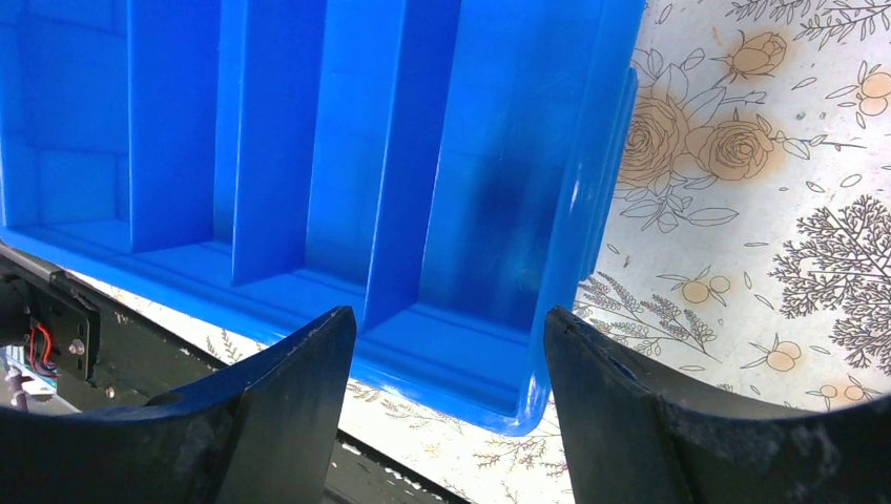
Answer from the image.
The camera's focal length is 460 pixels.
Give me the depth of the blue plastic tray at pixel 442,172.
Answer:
about 247 millimeters
